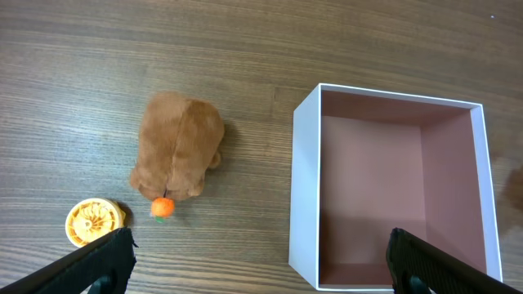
- camera to the yellow ribbed toy at (x=95, y=216) distance pls
- around 264 mm
- Tool tip moves 300 mm along its heading. Still short of the brown plush bear at (x=182, y=127) afterwards? Answer yes or no.
- no
- What lateral correction lines the TCP up with the brown plush bear at (x=182, y=127)?
- left: 70 mm
